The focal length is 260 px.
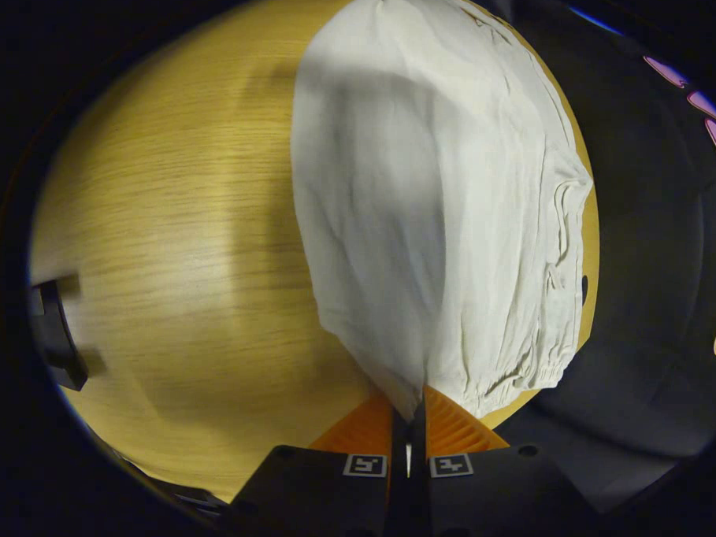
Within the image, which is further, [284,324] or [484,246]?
[484,246]

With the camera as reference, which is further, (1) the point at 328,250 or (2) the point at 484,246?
(2) the point at 484,246

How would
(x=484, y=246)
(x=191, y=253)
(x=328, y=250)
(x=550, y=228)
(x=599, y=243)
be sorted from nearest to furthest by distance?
(x=191, y=253)
(x=328, y=250)
(x=484, y=246)
(x=550, y=228)
(x=599, y=243)

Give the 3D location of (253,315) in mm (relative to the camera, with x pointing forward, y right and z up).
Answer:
(97, -44, -21)

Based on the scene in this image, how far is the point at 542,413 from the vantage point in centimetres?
35.2

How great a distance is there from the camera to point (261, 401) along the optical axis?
0.320ft

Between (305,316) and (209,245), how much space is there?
54 millimetres

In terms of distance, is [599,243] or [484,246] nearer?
[484,246]

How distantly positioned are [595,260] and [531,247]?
35.6cm

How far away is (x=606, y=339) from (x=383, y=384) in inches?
21.95

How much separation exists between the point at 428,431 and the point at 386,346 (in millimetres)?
52

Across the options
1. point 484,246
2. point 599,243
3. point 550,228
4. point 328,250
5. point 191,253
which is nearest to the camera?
point 191,253

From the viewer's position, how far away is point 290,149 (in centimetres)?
9.9

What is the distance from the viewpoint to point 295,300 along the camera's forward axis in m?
0.105

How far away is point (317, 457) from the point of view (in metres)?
0.061

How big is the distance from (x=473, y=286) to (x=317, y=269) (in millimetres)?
96

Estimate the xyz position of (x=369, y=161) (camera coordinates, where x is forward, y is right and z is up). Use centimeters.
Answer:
(11.6, 0.4, 6.1)

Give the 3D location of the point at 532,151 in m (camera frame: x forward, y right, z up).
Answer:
(0.168, 0.154, 0.128)

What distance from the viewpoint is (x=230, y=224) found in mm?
91

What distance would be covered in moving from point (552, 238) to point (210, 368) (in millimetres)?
292

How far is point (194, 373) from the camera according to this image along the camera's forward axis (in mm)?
84

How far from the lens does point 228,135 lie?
84 mm

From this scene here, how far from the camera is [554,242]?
0.197m
